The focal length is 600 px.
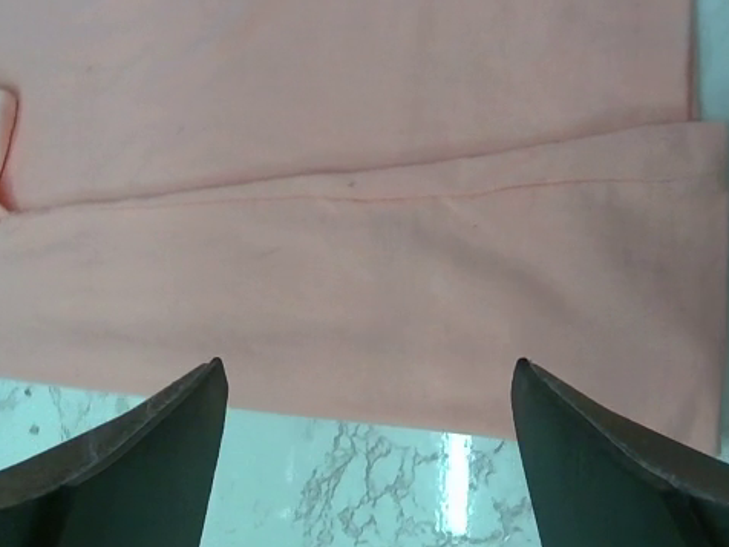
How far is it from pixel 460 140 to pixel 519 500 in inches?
5.80

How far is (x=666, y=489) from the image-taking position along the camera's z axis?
0.238 feet

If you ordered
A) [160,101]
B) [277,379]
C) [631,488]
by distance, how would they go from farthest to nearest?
[160,101], [277,379], [631,488]

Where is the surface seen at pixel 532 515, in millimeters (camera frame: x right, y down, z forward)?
(67, 96, 232)

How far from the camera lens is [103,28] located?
1.170 ft

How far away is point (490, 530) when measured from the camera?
0.240m

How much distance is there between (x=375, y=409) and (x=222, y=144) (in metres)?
0.155

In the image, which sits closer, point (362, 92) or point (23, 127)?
point (362, 92)

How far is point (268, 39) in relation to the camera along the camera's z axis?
0.296 metres

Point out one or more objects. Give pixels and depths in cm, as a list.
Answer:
- pink hem (348,310): 27.4 cm

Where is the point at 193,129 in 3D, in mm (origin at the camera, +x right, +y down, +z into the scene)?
(-90, -76, 321)

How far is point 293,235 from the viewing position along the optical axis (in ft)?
0.947

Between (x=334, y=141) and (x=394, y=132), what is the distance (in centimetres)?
3.1

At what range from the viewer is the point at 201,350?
0.319 m

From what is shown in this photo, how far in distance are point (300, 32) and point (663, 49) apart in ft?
0.522

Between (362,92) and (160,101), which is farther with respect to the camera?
(160,101)

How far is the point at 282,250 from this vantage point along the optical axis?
0.292 metres

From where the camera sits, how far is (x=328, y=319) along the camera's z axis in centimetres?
27.9
